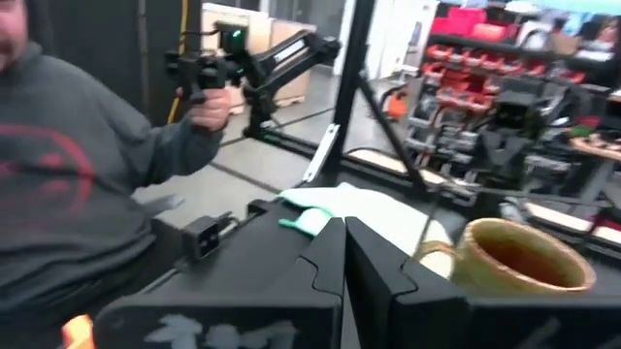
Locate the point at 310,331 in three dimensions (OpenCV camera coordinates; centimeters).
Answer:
(0.0, 1.8, 3.5)

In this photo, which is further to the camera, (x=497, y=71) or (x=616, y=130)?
(x=616, y=130)

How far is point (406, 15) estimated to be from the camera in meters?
4.345

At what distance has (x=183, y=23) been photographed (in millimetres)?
2437

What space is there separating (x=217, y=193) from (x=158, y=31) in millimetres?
1270

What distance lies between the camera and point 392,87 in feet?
15.760

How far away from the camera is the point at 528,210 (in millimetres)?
663

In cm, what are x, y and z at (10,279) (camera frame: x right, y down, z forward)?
(-50.9, 17.5, 52.5)

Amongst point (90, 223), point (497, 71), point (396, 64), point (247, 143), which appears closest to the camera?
point (90, 223)

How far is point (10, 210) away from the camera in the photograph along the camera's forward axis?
52.6 cm

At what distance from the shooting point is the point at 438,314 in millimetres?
42

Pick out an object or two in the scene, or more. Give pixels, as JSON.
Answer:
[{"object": "grey sleeve", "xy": [192, 151]}]

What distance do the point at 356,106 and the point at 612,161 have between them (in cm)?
238.9

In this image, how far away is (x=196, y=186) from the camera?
2287mm

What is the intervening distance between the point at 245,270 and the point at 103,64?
2228mm

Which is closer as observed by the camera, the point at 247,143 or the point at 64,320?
the point at 64,320

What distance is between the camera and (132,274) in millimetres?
663

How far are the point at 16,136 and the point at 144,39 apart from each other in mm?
2047
